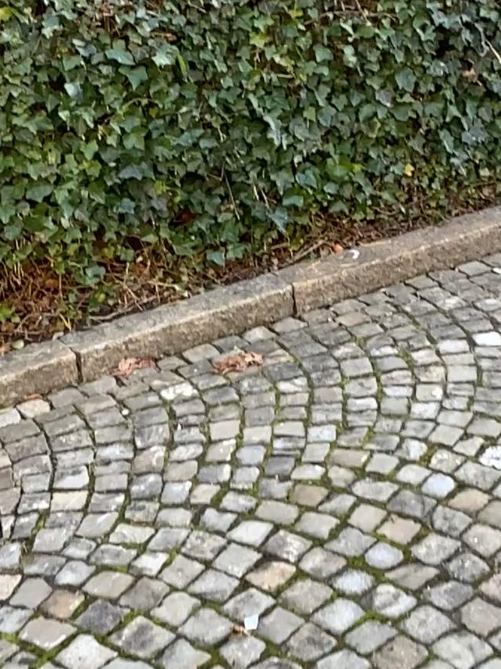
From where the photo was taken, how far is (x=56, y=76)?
11.9ft

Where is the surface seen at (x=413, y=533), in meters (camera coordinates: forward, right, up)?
(2.82, 0.37, -0.44)

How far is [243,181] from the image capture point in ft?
13.2

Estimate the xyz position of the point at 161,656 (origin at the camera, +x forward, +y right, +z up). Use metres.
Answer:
(2.52, -0.17, -0.63)

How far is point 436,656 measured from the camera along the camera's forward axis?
2.44 meters

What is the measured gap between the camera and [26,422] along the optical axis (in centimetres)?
345

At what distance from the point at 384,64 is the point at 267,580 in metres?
2.14

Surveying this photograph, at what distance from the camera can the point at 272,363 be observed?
11.9 ft

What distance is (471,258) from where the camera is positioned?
4200mm

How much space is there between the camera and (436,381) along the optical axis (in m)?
3.46

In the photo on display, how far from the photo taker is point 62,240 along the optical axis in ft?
12.4

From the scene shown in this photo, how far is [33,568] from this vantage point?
2.82 meters

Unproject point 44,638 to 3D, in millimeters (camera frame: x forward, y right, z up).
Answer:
(2597, -414, -609)
